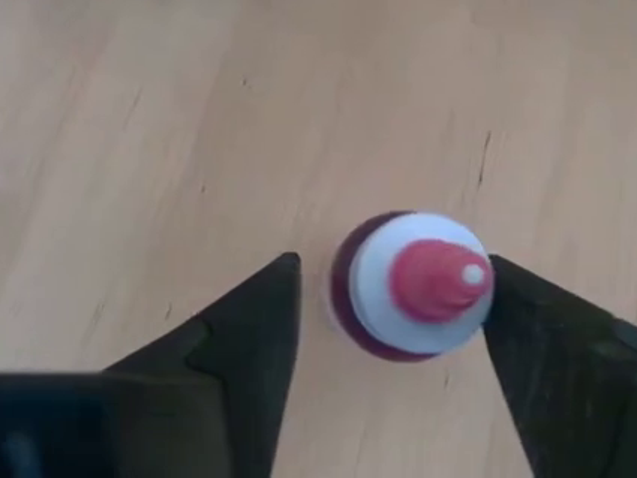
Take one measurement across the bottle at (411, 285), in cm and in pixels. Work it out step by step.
Actual span: about 3.0 cm
Edge pixels: (411, 212), (411, 360)
Apparent span = 360 - 212 = 148 px
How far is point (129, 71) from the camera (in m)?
0.20
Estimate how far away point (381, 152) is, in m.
0.20
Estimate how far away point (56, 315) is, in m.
0.17
